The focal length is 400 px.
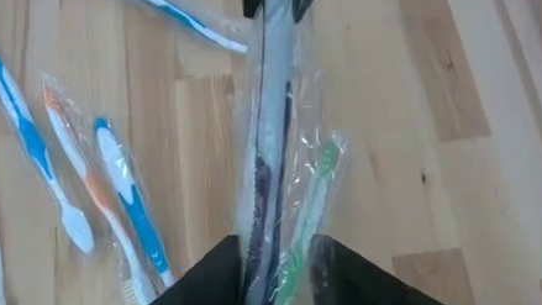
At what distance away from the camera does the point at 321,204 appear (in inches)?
10.53

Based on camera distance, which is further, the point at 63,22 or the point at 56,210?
the point at 63,22

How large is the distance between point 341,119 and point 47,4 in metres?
0.251

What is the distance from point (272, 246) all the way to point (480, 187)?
0.762 ft

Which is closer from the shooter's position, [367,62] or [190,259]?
[190,259]

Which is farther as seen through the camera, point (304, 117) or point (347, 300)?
point (304, 117)

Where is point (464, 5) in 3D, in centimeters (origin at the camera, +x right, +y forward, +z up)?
(15.3, 33.2, 11.6)

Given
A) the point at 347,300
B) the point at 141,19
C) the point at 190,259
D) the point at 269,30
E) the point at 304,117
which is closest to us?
the point at 347,300

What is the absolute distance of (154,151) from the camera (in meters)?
0.277

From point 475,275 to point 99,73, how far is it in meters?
0.297

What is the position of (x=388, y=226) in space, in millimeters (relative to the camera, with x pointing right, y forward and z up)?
(77, 266, -49)

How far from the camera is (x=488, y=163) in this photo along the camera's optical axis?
28.5 centimetres

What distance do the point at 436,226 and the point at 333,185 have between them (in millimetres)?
72

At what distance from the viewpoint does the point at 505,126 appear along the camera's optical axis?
29.6 centimetres

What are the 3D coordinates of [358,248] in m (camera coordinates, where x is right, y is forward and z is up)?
(0.057, 0.260, -0.063)

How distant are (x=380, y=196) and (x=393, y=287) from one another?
205mm

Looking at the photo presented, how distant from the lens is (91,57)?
302 mm

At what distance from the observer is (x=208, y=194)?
0.268 metres

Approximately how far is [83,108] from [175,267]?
0.447 ft

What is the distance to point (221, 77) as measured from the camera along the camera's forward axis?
30.0 cm

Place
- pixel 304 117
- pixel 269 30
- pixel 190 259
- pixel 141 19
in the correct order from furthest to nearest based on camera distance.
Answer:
pixel 141 19 > pixel 304 117 > pixel 190 259 > pixel 269 30

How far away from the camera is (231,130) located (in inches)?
11.24

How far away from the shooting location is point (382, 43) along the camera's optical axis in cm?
31.6
